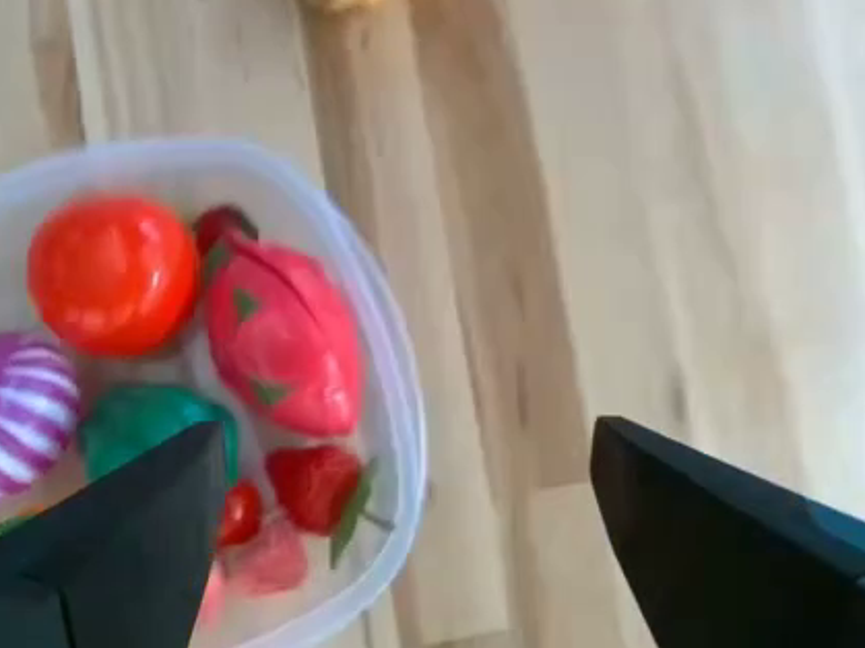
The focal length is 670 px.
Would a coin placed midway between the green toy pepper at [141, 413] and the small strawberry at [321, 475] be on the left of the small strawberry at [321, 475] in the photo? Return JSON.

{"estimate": "yes"}

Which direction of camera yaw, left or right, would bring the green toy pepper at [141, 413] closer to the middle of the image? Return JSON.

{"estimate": "left"}

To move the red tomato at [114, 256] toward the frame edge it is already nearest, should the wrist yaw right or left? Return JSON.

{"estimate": "right"}

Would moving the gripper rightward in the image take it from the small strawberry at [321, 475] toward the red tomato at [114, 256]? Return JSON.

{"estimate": "no"}

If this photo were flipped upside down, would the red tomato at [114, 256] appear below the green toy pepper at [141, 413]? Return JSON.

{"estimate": "yes"}

